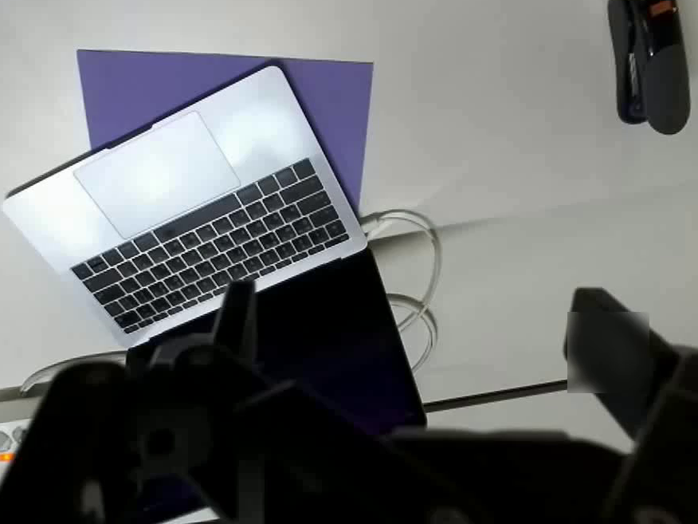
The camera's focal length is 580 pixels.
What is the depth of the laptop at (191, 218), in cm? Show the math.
True size ≈ 30.7 cm
Edges: (63, 282), (323, 153)
Size in pixels = sqrt((323 - 63)^2 + (282 - 153)^2) = 290 px
Depth = focal length * true size / size in pixels = 580 * 30.7 / 290 = 61.4 cm
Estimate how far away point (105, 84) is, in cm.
51.8
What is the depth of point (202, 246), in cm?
60.2
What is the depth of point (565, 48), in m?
0.53
